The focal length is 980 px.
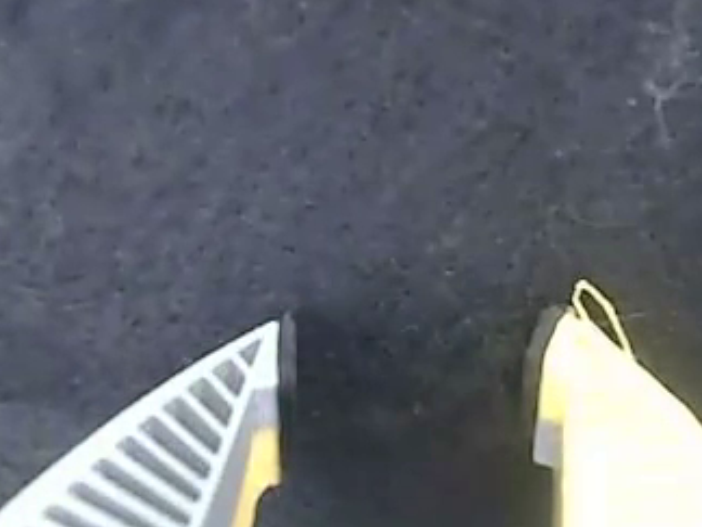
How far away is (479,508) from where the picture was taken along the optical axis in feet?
0.42

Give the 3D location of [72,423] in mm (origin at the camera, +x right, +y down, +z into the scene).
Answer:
(-35, 20, 125)

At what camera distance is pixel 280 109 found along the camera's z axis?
11.0 centimetres

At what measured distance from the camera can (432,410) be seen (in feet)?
0.40

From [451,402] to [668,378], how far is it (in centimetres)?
2.6

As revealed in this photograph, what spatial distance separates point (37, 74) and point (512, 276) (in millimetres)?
59

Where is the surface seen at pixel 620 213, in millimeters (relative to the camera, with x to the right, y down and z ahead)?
(31, -6, 112)

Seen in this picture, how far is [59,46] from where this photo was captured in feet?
0.36

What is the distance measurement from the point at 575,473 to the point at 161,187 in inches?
2.18

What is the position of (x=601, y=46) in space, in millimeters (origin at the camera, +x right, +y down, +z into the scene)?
(27, -23, 106)

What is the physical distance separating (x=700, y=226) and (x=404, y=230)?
34 mm

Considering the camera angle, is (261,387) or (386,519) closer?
(261,387)

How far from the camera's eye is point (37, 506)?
3.62 inches

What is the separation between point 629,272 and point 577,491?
32mm

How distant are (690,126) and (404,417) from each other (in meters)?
0.05

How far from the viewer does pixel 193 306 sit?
0.12m

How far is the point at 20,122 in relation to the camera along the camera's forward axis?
0.11 meters

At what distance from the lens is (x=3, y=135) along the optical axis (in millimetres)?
112

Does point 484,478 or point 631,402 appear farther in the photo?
point 484,478

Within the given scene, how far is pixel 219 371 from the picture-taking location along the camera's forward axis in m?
0.11
